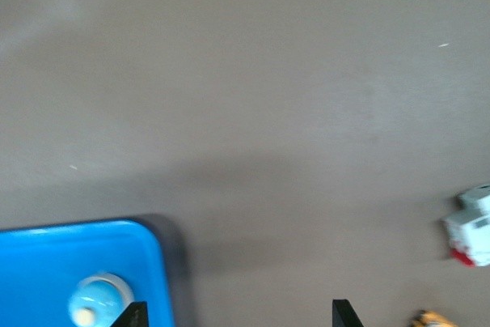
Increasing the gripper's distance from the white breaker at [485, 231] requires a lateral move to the left.
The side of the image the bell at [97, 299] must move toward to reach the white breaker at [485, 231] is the right.
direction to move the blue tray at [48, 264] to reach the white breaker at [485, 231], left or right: right
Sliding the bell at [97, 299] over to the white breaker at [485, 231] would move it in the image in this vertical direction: up.
